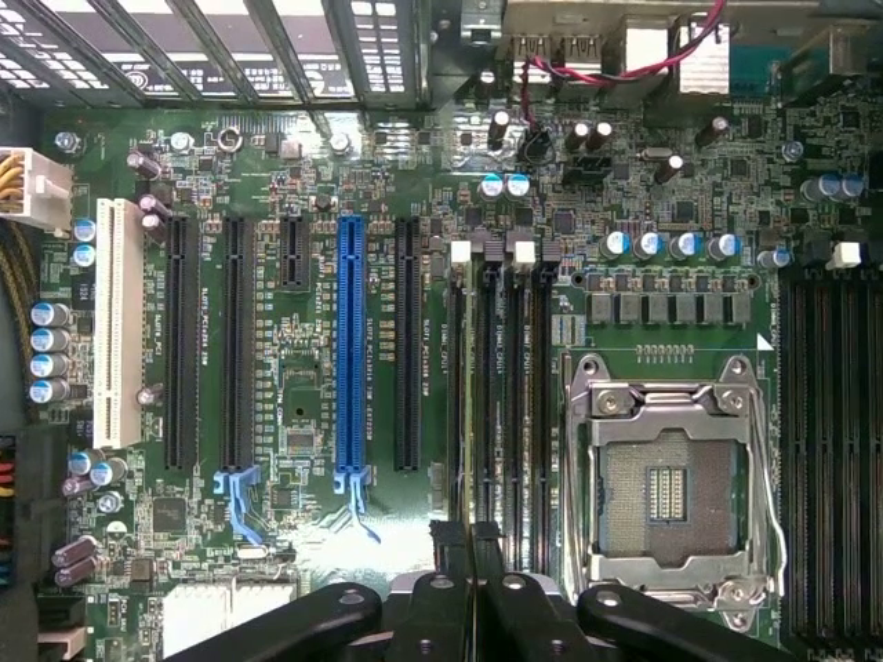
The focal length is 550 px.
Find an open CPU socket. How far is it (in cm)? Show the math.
Location: (671, 476)
Edge pixels: (564, 490), (773, 494)
Apparent size = √((773 − 564)² + (494 − 490)²) = 209 px
Physical size ≈ 7.7 cm
Distance from the camera = focal length × physical size ÷ apparent size = 550 × 7.7 ÷ 209 = 20.3 cm
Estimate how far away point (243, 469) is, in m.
0.193
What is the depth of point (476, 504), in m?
0.198
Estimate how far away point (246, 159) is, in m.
0.201
